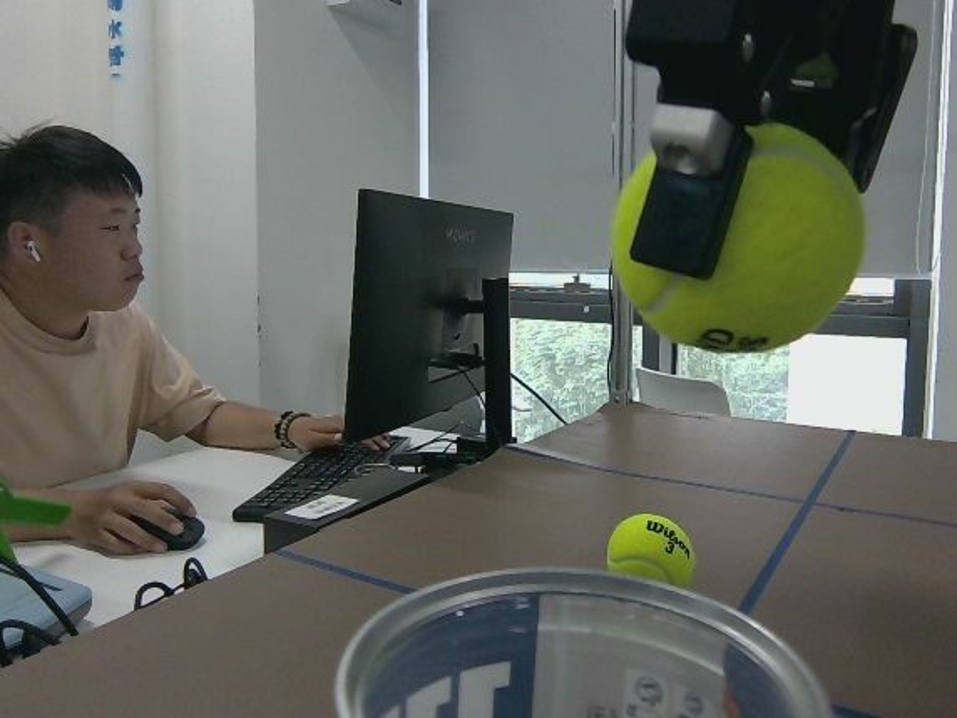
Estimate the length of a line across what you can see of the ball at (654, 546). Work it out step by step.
Actual size: about 6.8 cm
Edge pixels: (609, 537), (695, 556)
Size in the image = sqrt((695 - 609)^2 + (556 - 537)^2) = 88 px
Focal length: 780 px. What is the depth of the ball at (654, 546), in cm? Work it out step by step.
Depth = focal length * actual size / size in the image = 780 * 6.8 / 88 = 60.3 cm
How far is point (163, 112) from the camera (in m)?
2.297
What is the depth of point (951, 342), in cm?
221.3
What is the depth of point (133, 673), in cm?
50.0
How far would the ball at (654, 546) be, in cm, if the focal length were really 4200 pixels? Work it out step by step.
Depth = focal length * actual size / size in the image = 4200 * 6.8 / 88 = 324.5 cm
